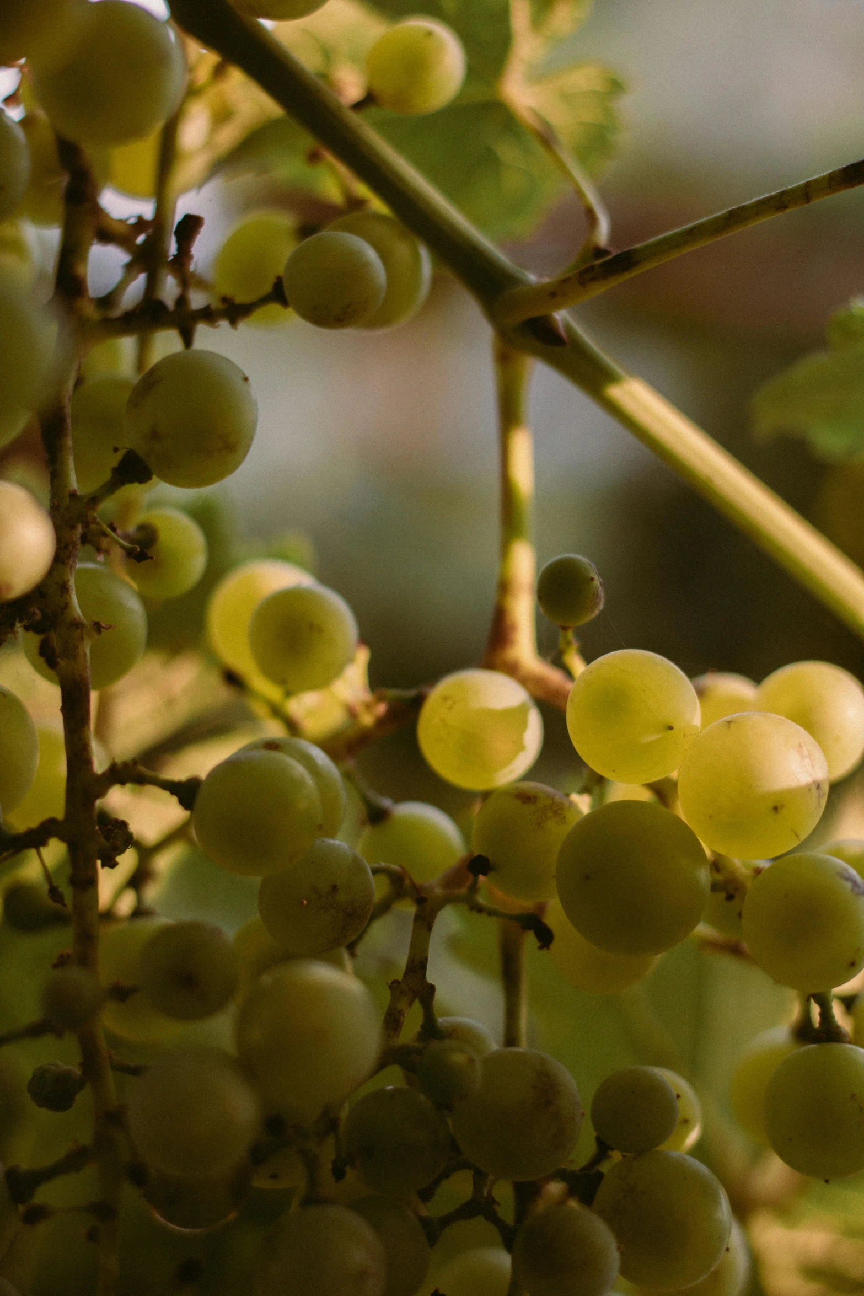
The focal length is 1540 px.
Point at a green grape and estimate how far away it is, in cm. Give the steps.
Pixel: (307, 1037)
Opposite edges: (295, 1117), (317, 962)
Span in the image = sqrt((317 - 295)**2 + (1117 - 962)**2) = 157 px
Physical span ~ 1.6 cm
Distance = focal length * physical span / span in the image = 1540 * 1.6 / 157 = 15.7 cm
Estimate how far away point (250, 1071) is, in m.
0.160
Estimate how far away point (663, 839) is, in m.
0.174
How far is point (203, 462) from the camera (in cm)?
17.7
